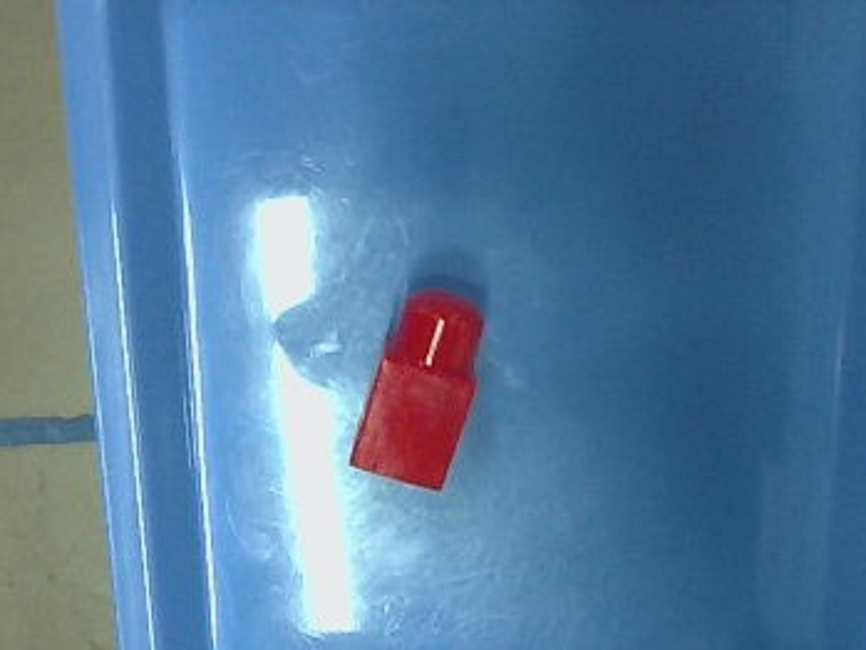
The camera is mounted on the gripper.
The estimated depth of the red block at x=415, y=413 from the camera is 34.8 cm.
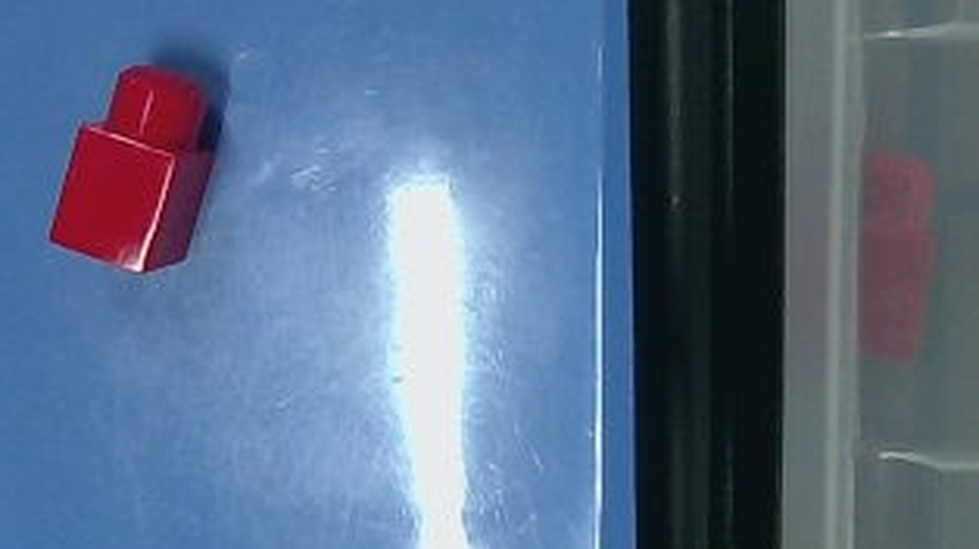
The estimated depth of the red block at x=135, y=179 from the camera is 41.9 cm.
